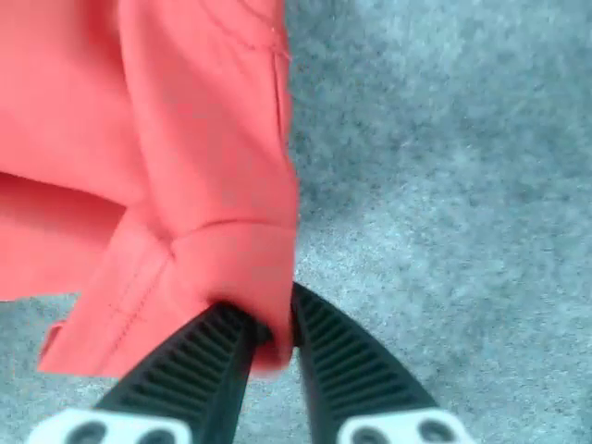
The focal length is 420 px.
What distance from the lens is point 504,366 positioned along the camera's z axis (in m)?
0.231

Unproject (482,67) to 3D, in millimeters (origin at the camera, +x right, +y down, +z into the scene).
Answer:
(73, -63, 171)

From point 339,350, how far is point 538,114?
0.142m

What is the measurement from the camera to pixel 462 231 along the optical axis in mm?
200

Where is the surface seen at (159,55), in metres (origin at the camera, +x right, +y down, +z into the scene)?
(-0.046, -0.052, 0.131)

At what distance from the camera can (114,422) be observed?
0.073 m

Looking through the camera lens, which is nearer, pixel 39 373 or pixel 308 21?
pixel 308 21

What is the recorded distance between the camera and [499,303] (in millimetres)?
215

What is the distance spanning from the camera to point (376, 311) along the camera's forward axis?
0.219m

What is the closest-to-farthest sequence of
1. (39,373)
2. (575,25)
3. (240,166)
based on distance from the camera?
(240,166)
(575,25)
(39,373)

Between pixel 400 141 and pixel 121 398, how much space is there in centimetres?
14.6

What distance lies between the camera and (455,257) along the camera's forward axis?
0.674 feet

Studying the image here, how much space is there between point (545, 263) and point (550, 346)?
53 mm

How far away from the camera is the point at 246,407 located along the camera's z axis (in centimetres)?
24.7

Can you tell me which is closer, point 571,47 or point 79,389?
point 571,47

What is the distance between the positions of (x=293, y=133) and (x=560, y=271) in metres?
0.147

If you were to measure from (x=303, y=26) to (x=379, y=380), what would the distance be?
137 millimetres

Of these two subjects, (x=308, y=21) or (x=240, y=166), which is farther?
(x=308, y=21)

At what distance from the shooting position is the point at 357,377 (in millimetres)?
90

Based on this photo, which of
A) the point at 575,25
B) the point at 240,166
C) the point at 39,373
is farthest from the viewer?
the point at 39,373

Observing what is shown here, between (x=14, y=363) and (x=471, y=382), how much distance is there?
259 mm

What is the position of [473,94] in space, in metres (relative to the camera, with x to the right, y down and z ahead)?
(0.071, -0.054, 0.176)

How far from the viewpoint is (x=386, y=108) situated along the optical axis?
178 mm
